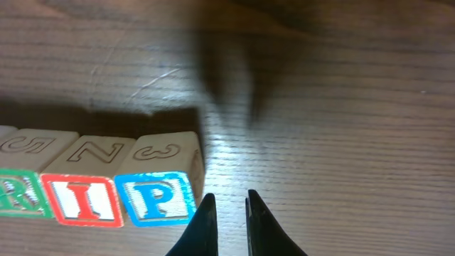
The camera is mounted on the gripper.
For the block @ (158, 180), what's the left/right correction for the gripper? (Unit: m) Probably 0.026 m left.
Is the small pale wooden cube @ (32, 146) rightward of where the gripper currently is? No.
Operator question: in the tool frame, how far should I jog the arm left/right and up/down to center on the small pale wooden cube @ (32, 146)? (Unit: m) You'd move 0.086 m left and 0.021 m up.
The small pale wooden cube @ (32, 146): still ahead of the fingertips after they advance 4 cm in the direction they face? No.
